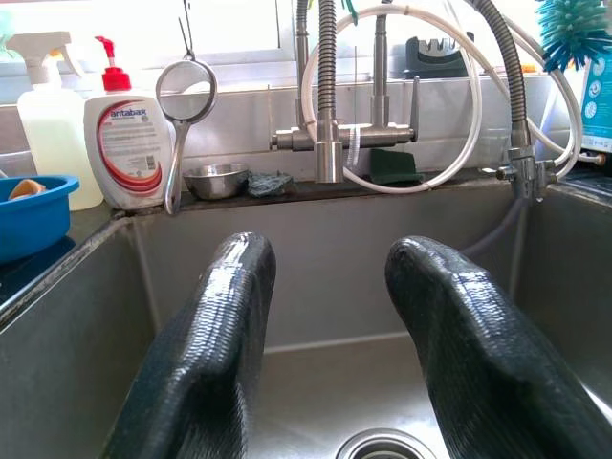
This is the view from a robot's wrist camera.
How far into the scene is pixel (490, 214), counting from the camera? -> Around 51.5 centimetres.
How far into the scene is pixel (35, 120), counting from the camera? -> Around 43.6 centimetres.
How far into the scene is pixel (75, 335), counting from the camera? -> Around 31.6 centimetres.
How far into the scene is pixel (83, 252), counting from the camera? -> Around 35.3 centimetres.
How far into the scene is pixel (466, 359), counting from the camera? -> Around 6.3 centimetres.
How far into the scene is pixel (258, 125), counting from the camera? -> Around 50.5 centimetres.
